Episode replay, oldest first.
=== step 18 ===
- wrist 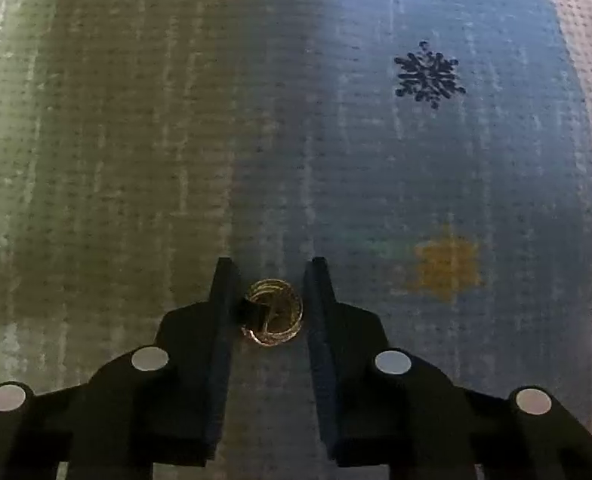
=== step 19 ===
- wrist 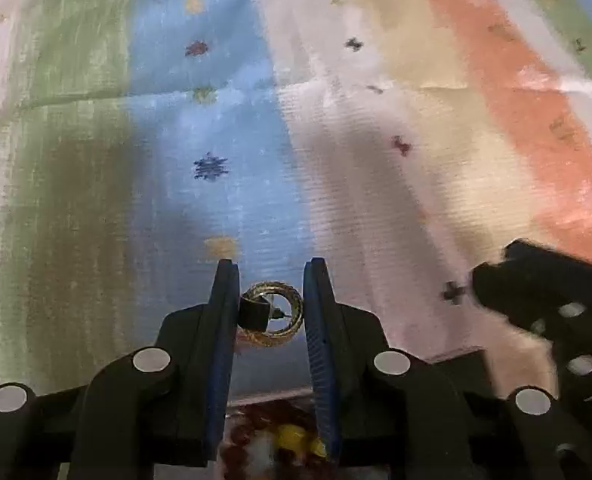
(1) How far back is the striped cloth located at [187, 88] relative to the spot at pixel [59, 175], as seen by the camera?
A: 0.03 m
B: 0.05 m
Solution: B
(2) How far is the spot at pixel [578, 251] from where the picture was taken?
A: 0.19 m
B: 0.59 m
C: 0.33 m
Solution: C
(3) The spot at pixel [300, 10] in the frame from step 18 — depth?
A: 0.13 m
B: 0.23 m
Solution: A
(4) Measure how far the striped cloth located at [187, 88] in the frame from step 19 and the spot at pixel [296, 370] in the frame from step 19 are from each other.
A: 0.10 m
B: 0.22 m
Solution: B
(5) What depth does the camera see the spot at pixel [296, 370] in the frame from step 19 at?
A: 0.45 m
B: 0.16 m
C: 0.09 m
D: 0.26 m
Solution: D
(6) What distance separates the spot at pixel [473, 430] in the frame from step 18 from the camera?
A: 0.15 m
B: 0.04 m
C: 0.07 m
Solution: C
